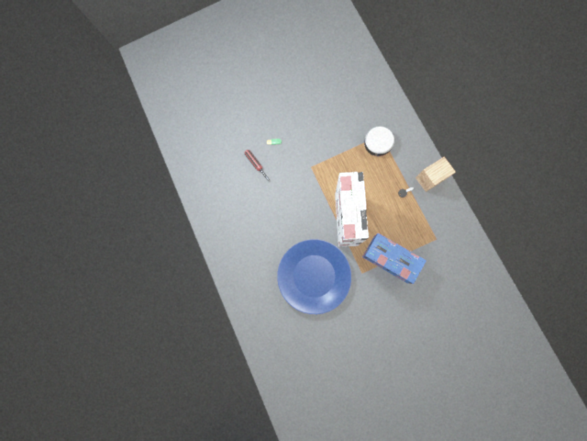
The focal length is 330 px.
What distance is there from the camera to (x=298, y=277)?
0.971 m

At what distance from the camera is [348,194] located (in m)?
0.785

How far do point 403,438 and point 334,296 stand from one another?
0.408 metres

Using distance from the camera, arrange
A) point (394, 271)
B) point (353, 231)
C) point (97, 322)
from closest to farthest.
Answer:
point (353, 231)
point (394, 271)
point (97, 322)

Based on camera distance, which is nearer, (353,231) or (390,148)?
(353,231)

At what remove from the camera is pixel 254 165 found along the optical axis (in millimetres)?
1022

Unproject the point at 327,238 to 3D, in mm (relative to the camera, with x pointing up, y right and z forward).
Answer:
(-53, 101, 987)

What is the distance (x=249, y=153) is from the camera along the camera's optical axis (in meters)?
1.025

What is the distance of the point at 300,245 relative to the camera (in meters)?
0.969

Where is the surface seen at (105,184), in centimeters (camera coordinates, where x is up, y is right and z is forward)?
(19.3, -100.4, 178.4)

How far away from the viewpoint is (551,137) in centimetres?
165.1

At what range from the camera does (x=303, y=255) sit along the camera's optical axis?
3.207 ft

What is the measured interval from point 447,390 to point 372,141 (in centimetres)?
71.6

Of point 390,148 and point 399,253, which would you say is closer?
point 399,253

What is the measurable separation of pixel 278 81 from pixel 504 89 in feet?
4.292

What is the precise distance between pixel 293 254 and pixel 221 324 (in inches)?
33.21

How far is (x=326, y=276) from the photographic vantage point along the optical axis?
966 mm

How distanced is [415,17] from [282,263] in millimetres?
1629

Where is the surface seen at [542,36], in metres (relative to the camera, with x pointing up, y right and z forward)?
(0.954, 1.292, 1.738)

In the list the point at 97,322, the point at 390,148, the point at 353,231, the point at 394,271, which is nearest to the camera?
the point at 353,231

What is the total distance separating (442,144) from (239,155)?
3.712 feet

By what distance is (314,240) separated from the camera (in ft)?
3.167

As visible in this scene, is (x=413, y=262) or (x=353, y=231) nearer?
(x=353, y=231)
